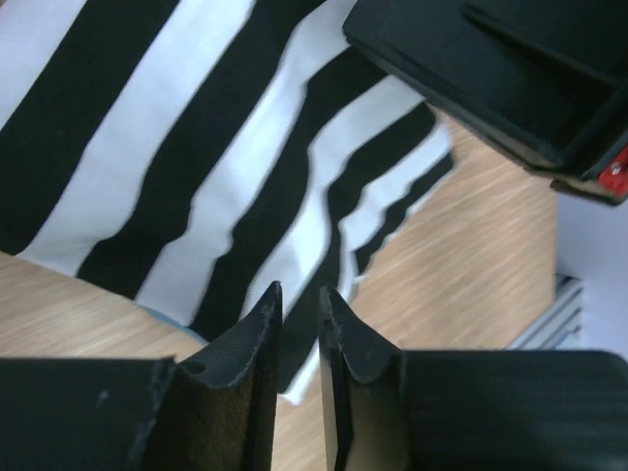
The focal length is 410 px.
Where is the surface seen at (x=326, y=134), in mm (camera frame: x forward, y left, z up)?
(186, -6, 46)

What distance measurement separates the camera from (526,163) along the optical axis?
0.436 feet

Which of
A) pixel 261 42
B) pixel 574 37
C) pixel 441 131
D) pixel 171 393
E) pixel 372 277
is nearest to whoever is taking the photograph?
pixel 171 393

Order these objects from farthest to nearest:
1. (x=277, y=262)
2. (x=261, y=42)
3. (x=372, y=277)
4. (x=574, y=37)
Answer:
1. (x=372, y=277)
2. (x=277, y=262)
3. (x=261, y=42)
4. (x=574, y=37)

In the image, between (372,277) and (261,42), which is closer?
(261,42)

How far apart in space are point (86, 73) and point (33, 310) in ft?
0.349

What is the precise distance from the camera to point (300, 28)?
0.166 metres

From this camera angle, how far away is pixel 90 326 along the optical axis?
0.186 m

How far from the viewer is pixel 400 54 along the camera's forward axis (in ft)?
0.415

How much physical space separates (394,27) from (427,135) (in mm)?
85

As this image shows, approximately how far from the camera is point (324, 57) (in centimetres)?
17.4

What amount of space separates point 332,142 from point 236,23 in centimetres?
6.4

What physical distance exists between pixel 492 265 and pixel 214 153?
312 mm

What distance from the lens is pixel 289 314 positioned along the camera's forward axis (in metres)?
0.180

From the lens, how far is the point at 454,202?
328mm

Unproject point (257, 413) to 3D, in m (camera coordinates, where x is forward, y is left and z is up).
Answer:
(0.065, 0.009, -0.029)

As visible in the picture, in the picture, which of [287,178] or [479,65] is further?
[287,178]

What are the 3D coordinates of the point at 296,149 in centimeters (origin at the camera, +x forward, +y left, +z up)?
(17.7, 0.7, 3.7)

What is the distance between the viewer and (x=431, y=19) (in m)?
0.123

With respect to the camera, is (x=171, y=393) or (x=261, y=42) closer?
(x=171, y=393)

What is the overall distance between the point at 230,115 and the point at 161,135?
2.7 centimetres

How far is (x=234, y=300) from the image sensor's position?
6.82 inches

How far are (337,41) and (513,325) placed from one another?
14.81 inches
